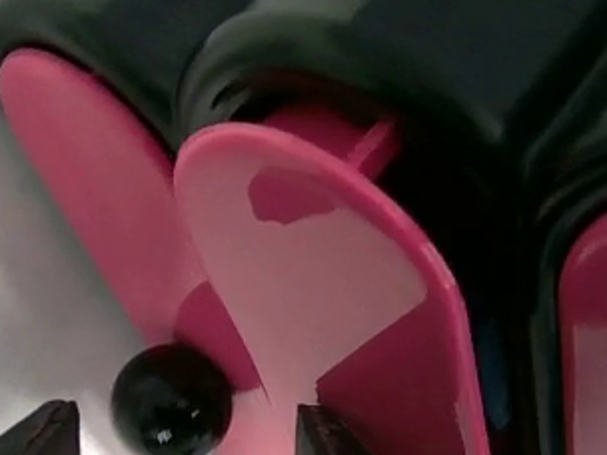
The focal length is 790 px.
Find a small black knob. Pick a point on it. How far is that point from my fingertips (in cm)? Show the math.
Where the fingertips would meet: pixel (184, 421), depth ≈ 14.9 cm
Small black knob: pixel (170, 400), depth ≈ 18.5 cm
Forward = object depth - fingertip depth = 18.5 - 14.9 = 3.6 cm
Right of the fingertips ≈ -0.5 cm
Down from the fingertips ≈ -0.1 cm
Total distance = sqrt(forward^2 + right^2 + down^2) = sqrt(3.6^2 + (-0.5)^2 + (-0.1)^2) = 3.6 cm
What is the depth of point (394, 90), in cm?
9.4
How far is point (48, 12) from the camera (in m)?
0.134
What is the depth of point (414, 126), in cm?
9.5
